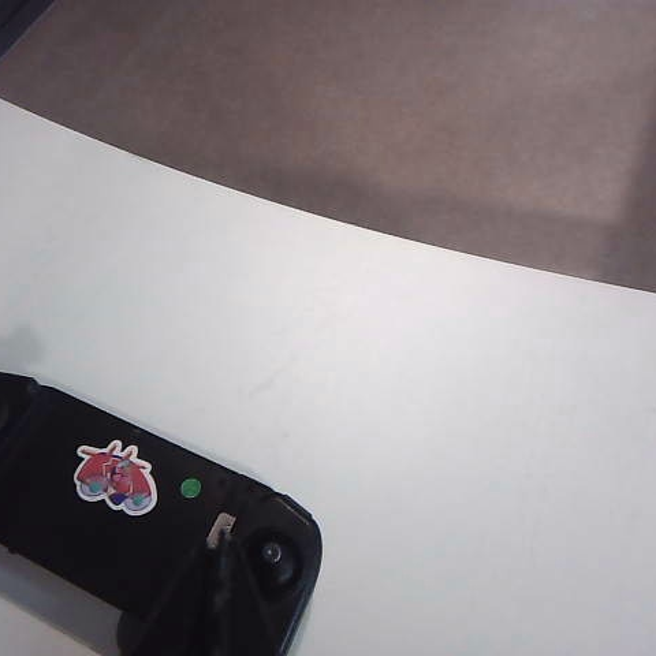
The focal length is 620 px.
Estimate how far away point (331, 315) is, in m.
0.37
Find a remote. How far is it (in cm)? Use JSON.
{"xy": [93, 513], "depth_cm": 29.8}
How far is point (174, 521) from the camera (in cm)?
29.4
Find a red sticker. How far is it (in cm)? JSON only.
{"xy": [115, 476], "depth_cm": 30.7}
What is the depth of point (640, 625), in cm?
28.5
